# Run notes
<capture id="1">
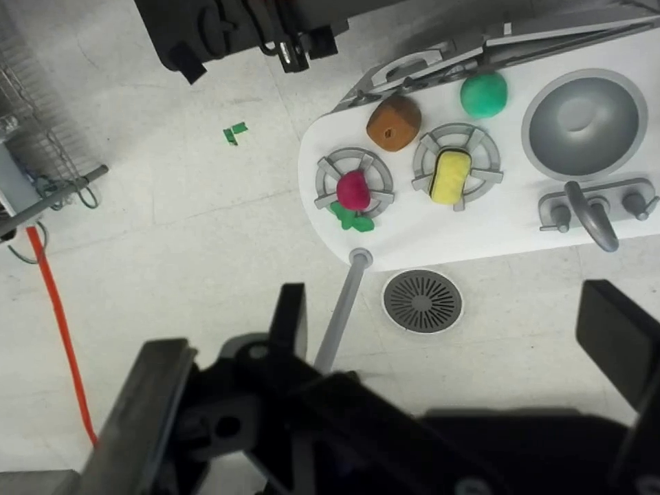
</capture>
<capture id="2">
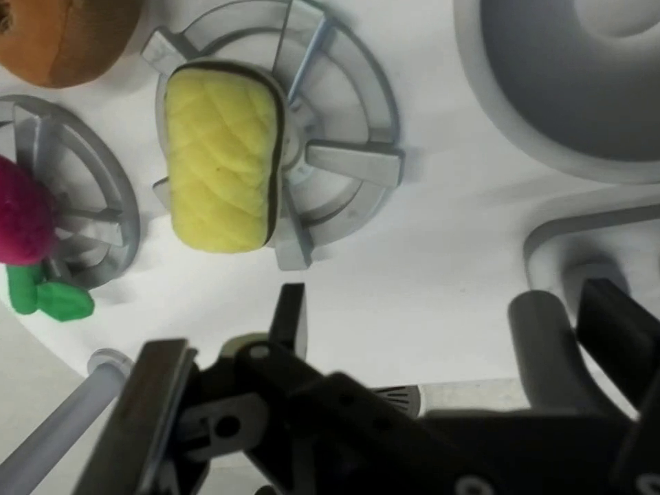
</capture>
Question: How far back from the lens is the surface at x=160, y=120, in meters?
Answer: 0.3

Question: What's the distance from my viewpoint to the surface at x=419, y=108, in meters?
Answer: 0.3

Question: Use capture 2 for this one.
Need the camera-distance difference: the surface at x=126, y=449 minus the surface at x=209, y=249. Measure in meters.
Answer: -0.2

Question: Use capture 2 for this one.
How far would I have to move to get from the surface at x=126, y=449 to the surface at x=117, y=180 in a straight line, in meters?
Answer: 0.3

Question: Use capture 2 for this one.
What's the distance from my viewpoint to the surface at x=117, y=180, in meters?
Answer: 0.3

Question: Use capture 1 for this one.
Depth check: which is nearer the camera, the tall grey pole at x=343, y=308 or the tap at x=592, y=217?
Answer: tap

